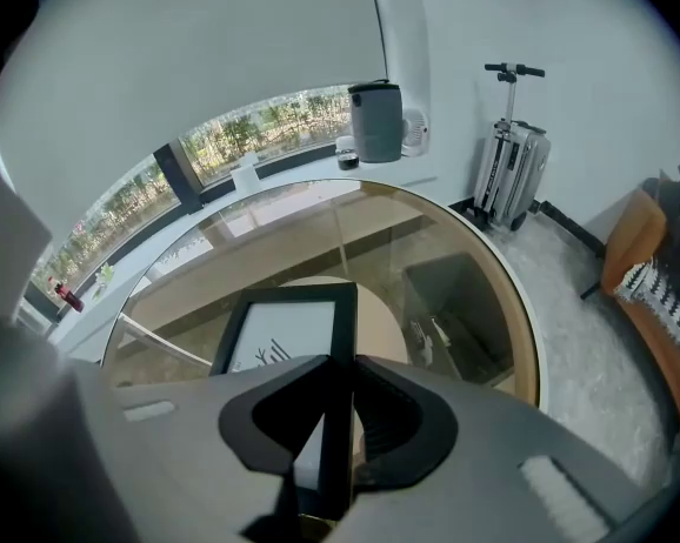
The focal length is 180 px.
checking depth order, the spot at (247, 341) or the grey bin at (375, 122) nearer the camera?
The spot at (247, 341)

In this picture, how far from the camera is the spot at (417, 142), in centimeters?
Around 51.8 centimeters

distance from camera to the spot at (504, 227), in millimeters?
Around 686 millimeters

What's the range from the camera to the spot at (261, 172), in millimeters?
Around 649 millimeters

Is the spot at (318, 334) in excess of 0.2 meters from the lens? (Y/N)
N

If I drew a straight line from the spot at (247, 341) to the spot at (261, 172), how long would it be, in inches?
Around 29.5 inches

